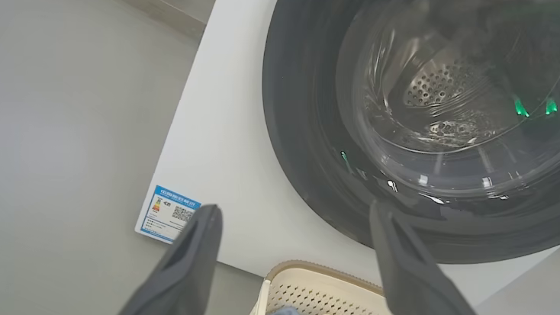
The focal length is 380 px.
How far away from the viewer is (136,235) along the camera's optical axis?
602 mm

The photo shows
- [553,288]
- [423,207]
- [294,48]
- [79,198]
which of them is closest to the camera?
[294,48]

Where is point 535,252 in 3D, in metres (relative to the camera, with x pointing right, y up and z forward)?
(0.331, -0.124, 0.464)

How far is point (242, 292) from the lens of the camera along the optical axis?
0.607 m

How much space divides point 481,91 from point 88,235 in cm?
57.4

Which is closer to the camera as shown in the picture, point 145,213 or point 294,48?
point 294,48

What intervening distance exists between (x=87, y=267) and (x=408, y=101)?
1.592 ft

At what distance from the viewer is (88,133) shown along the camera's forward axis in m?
0.709

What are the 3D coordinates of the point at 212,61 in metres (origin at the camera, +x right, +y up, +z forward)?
(-0.071, 0.103, 0.401)

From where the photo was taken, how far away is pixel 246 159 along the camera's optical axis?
474 mm

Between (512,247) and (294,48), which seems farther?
(512,247)

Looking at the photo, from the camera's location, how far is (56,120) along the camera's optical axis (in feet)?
2.288

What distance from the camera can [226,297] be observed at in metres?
0.591

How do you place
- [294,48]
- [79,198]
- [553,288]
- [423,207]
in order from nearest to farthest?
[294,48]
[423,207]
[79,198]
[553,288]

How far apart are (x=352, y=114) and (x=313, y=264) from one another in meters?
0.232

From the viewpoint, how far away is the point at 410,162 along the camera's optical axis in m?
0.493

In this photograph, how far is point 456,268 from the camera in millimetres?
566

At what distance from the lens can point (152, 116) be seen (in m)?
0.823

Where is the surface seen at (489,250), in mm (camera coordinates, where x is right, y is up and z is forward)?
(277, -124, 479)

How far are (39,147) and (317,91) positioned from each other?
0.506 metres

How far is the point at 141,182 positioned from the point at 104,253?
0.150 m

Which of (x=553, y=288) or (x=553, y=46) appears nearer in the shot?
(x=553, y=46)

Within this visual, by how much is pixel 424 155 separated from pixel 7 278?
1.814 ft
